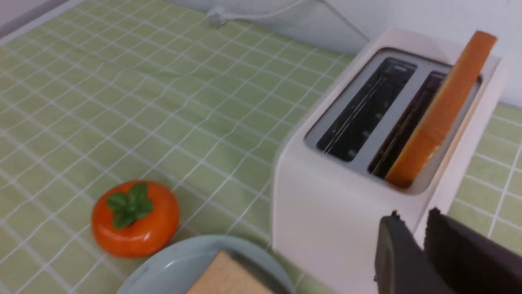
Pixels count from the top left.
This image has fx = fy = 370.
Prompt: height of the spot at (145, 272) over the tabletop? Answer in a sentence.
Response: It's 1.7 centimeters up.

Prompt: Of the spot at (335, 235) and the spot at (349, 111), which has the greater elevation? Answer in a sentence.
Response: The spot at (349, 111) is higher.

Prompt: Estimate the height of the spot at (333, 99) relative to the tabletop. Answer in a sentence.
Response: Its height is 16.2 centimeters.

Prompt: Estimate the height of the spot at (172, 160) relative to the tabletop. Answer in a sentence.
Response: Its height is 0.0 centimeters.

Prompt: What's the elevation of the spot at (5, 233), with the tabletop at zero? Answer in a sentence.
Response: It's 0.0 centimeters up.

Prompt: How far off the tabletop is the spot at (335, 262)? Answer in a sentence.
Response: Its height is 8.4 centimeters.

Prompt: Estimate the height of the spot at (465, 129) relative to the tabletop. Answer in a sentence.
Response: Its height is 16.6 centimeters.

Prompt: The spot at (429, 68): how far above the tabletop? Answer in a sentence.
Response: Its height is 15.8 centimeters.

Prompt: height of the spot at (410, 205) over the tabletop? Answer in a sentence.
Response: It's 16.3 centimeters up.

